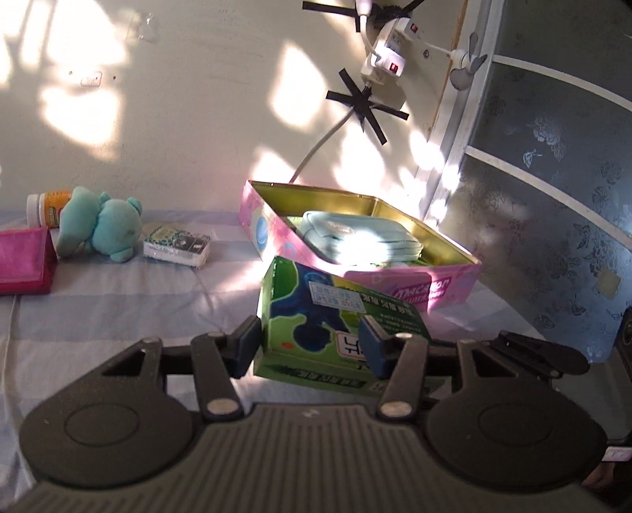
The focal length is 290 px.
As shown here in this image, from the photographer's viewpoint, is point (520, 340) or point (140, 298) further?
point (140, 298)

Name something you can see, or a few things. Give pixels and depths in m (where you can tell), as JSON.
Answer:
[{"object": "orange-labelled bottle", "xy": [47, 203]}, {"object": "striped blue-grey bedsheet", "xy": [119, 308], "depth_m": 0.240}, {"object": "teal plush toy", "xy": [99, 225], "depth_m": 0.281}, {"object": "small patterned packet", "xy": [176, 247], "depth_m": 0.325}, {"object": "magenta wallet", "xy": [24, 261]}]

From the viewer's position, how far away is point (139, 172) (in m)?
0.423

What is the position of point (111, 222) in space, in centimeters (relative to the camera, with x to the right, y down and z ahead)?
(-23.0, -3.6, 28.8)

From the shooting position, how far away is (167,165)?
0.443m

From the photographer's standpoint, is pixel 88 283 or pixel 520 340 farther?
pixel 88 283

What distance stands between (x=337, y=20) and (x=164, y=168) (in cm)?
42.5

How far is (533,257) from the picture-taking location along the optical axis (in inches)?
21.15

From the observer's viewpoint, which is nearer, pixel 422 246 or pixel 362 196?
pixel 422 246

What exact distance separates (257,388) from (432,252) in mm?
422

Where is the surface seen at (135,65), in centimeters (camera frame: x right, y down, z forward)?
(-26.6, -28.9, 32.6)

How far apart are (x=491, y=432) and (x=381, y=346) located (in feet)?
0.227

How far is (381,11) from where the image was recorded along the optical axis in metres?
0.433

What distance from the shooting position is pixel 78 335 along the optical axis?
0.192 metres

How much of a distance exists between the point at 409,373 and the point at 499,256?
0.695 metres

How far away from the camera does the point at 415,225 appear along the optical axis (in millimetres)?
559

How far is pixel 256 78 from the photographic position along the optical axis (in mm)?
438

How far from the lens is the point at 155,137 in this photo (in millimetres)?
407
